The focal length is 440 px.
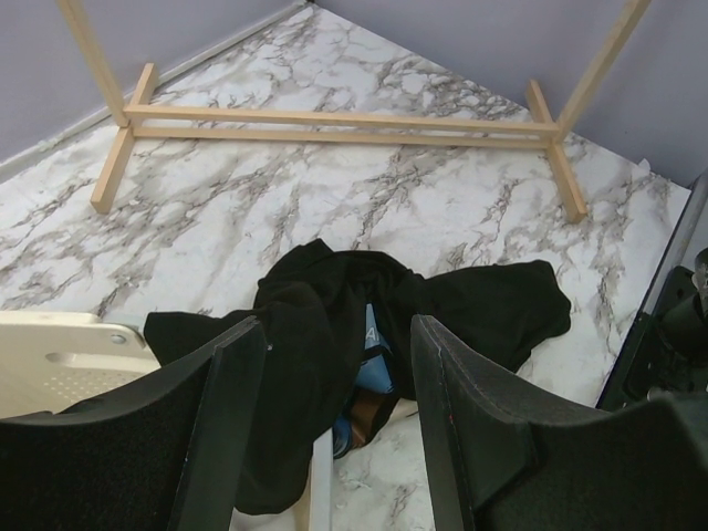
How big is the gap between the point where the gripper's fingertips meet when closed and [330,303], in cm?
21.2

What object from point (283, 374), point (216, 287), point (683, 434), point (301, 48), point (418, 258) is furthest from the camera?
point (301, 48)

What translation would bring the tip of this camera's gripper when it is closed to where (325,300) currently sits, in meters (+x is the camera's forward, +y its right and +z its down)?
(0.213, -0.020, 0.006)

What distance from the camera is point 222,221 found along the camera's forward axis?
0.526 m

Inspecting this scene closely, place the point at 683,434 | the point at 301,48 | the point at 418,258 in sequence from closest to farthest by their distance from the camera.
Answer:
the point at 683,434, the point at 418,258, the point at 301,48

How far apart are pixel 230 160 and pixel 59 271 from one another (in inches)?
9.52

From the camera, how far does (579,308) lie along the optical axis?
499mm

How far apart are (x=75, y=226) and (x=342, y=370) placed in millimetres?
435

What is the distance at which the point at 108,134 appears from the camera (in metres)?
0.591

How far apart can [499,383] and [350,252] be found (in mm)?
365

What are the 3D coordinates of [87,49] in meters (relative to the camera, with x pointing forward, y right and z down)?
(0.477, -0.301, -0.247)

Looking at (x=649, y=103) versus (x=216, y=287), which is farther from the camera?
(x=649, y=103)

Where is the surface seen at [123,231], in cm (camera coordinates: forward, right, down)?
(50.8, -27.7, -4.7)

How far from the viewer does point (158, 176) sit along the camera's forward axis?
0.556 meters

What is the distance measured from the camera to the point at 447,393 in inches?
3.73

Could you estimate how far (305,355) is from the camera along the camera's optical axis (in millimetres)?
237

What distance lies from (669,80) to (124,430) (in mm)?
749

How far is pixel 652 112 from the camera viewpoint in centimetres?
62.0

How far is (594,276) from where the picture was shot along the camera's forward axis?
0.524m

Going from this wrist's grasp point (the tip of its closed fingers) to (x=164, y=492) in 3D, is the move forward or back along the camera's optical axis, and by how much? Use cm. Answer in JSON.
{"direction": "back", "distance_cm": 7.7}

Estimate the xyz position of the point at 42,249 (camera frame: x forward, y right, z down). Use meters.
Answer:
(0.489, -0.360, -0.025)

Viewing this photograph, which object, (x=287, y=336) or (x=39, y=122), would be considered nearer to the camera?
(x=287, y=336)

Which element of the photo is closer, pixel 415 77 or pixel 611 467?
pixel 611 467

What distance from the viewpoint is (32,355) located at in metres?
0.270

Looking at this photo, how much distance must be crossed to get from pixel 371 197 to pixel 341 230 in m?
0.067

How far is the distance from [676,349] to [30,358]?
582mm

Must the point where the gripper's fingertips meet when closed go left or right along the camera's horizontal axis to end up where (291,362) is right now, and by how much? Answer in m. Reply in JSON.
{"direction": "left", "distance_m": 0.029}
